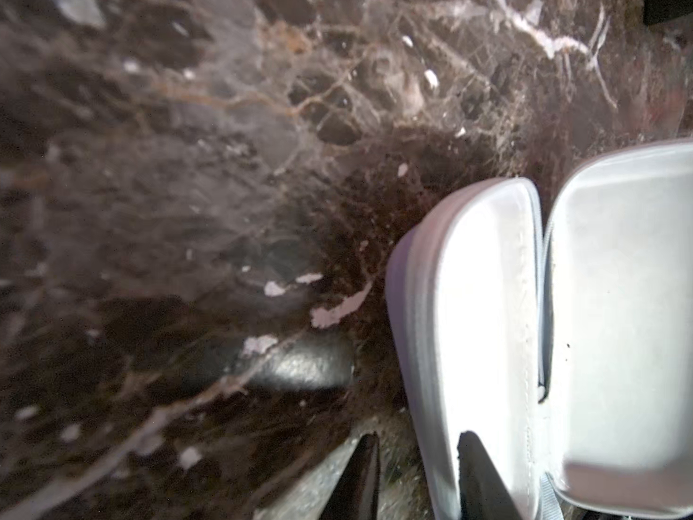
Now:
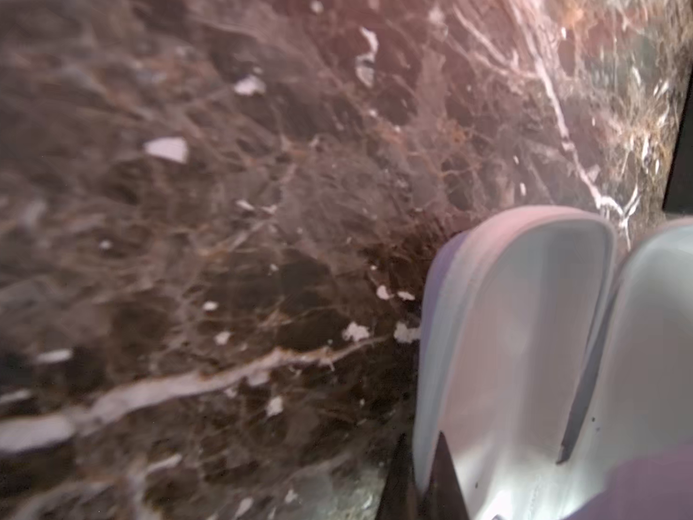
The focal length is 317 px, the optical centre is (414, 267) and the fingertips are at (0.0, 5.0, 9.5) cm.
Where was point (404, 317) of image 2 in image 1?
[317, 301]
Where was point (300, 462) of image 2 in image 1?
[253, 485]
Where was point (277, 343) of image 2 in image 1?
[154, 403]
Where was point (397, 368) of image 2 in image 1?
[333, 353]
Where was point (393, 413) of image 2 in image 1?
[348, 395]
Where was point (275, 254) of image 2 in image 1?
[85, 318]
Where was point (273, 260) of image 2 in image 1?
[87, 325]
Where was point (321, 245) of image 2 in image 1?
[150, 277]
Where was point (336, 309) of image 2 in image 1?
[216, 334]
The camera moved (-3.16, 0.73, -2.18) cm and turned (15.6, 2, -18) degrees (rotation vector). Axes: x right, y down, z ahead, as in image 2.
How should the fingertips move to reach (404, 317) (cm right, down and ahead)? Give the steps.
In image 1: (317, 301)
Lens distortion: small
Without the rotation = (317, 301) rotated by (-15.6, -2, 18) degrees = (279, 356)
Parallax in x = 279 - 404 = -125 px
Pixels from centre = 279 - 414 = -135 px
Depth = (focal length * move right - pixels from centre * move ahead) / parallax = (317 * (-3.16) - (-135) * (-2.18)) / (-125) = (-1001.72 - 294.3) / (-125) = -1296.02 / (-125) = 10.4 cm
Right of the camera = (x - centre x) * depth / focal length = (404 - 414) * 10.4 / 317 = -0.3 cm
Down from the camera = (y - centre y) * depth / focal length = (317 - 267) * 10.4 / 317 = 1.6 cm
Offset = (right, down, depth) - fingertips = (-0.3, 1.6, 10.4) - (0.0, 5.0, 9.5) = (-0.3, -3.4, 0.9) cm
Would the fingertips close on that exact spot? no
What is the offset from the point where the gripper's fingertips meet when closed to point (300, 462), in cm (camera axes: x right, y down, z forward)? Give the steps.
In image 1: (253, 485)
Lens distortion: small
Without the rotation = (253, 485) rotated by (-15.6, -2, 18) degrees = (103, 563)
Parallax in x = 103 - 300 = -197 px
Pixels from centre = 103 - 414 = -311 px
Depth = (focal length * move right - pixels from centre * move ahead) / parallax = (317 * (-3.16) - (-311) * (-2.18)) / (-197) = (-1001.72 - 677.98) / (-197) = -1679.7 / (-197) = 8.5 cm
Right of the camera: about -3.1 cm
Down from the camera: about 4.9 cm
Offset = (right, down, depth) - fingertips = (-3.1, 4.9, 8.5) - (0.0, 5.0, 9.5) = (-3.1, -0.1, -1.0) cm
Would the fingertips close on that exact spot? maybe
